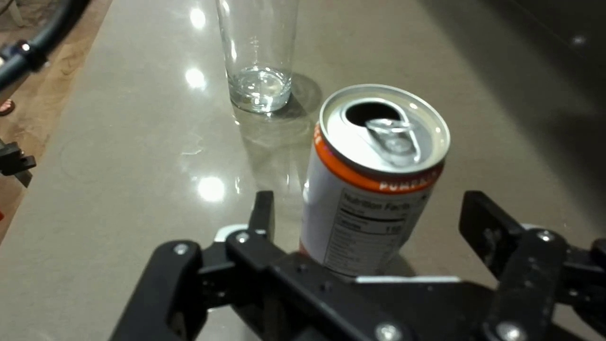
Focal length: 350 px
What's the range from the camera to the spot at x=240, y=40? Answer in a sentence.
The z-distance from the camera to the spot at x=240, y=40 is 286mm.
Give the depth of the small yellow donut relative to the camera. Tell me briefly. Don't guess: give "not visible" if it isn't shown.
not visible
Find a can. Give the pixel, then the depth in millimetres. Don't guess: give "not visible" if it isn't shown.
x=371, y=184, 139mm
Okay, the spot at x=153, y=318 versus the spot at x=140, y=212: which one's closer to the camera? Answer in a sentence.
Of the two, the spot at x=153, y=318 and the spot at x=140, y=212, the one nearest the camera is the spot at x=153, y=318.
